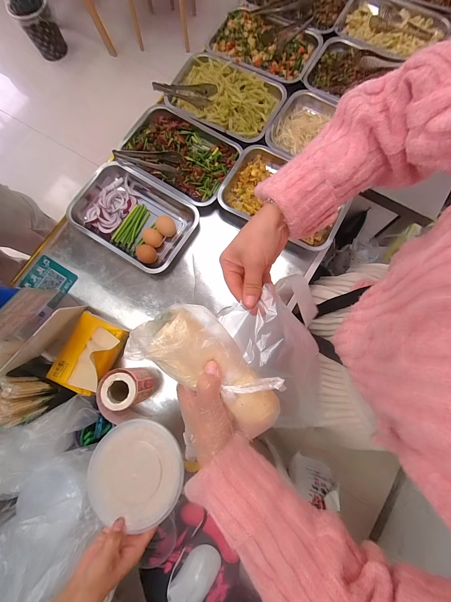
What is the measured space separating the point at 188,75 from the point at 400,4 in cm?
71.9

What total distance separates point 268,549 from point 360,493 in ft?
3.788

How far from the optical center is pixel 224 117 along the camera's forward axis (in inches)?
27.76

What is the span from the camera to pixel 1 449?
473mm

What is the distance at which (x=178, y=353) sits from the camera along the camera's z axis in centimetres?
26.7

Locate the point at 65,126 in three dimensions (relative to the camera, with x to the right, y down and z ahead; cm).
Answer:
(-94.1, -102.1, 153.2)

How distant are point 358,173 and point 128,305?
542mm

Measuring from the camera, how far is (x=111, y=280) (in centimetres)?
65.1

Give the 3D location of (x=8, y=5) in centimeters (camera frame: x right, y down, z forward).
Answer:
(-116.2, -158.6, 140.1)

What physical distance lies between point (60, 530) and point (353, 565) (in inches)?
17.45

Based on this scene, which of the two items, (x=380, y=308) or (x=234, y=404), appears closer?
(x=234, y=404)

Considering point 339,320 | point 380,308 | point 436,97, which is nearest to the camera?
point 436,97

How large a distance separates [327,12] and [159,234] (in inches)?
34.40

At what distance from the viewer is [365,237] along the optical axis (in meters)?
0.870

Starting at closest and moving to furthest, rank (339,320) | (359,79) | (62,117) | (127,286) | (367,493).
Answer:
(339,320) → (127,286) → (359,79) → (367,493) → (62,117)

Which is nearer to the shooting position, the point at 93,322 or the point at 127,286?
the point at 93,322

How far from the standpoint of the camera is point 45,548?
0.408 metres

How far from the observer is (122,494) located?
39.3 cm

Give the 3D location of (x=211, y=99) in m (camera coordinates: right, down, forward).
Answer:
(-0.038, -0.549, 0.712)

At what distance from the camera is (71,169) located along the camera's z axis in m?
1.543

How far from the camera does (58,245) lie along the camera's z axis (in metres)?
0.675

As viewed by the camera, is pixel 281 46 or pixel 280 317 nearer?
pixel 280 317

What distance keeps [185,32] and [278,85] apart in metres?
1.410
